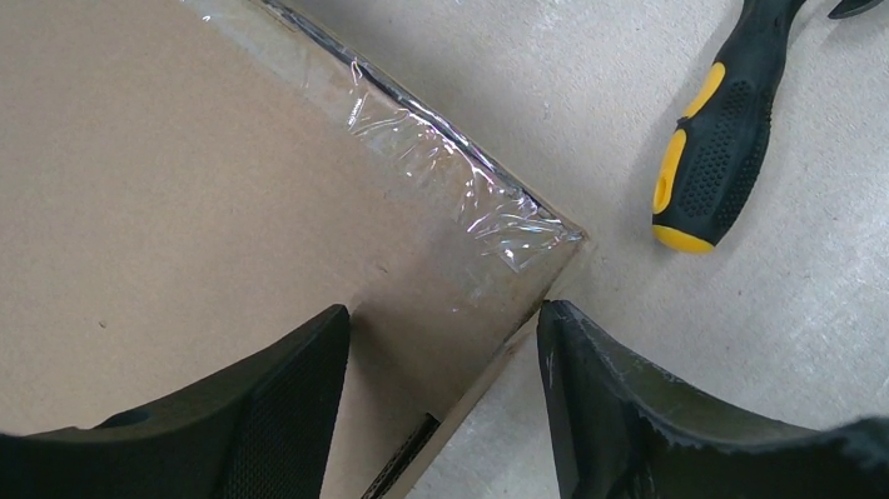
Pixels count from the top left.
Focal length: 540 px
Question: The box @ (204, 185) within 40 millimetres of the fingers' ends? Write 1 for yes and 0 for no.
Answer: 0

